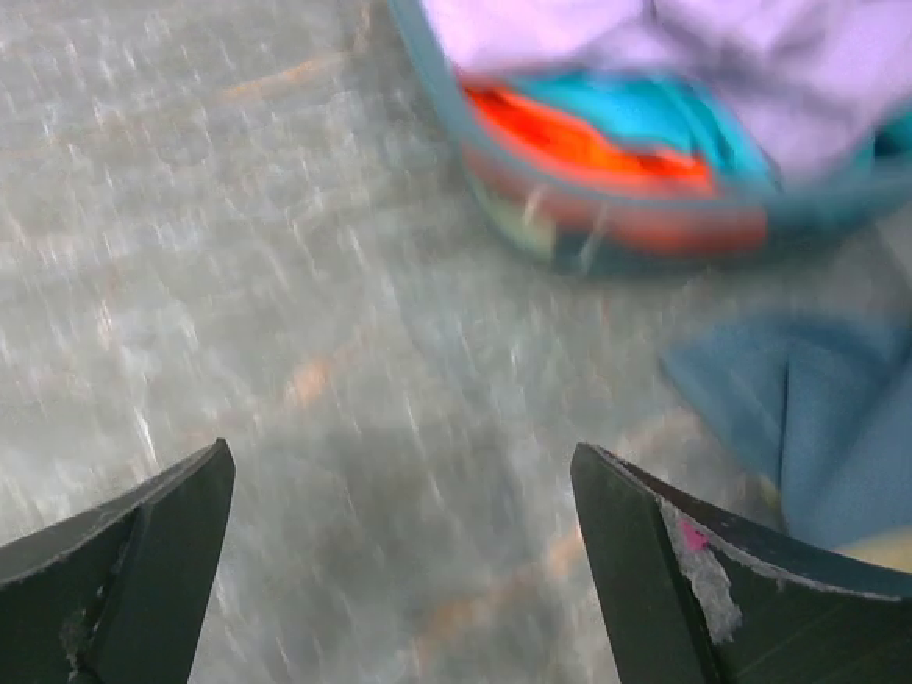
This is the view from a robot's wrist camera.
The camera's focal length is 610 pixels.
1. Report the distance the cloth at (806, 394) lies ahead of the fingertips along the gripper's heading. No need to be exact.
6 cm
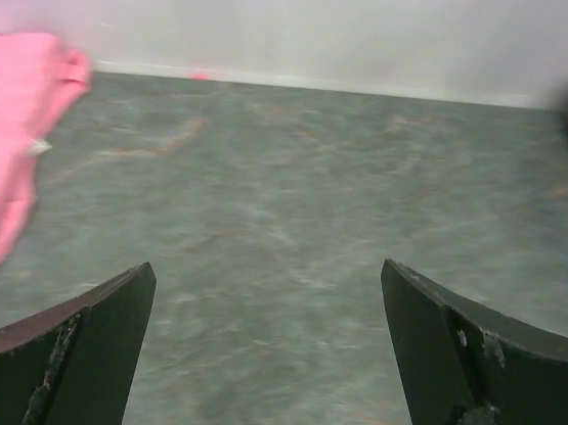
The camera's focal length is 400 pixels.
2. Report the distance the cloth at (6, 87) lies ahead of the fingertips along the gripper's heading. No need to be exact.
27 cm
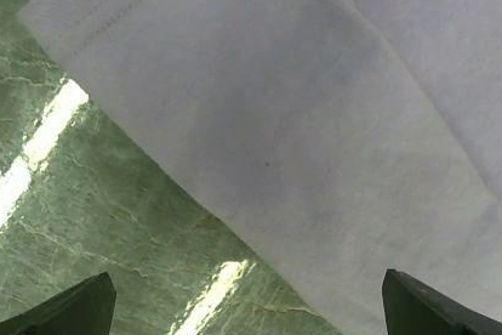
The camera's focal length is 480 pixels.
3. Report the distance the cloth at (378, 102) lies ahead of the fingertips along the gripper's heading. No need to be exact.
8 cm
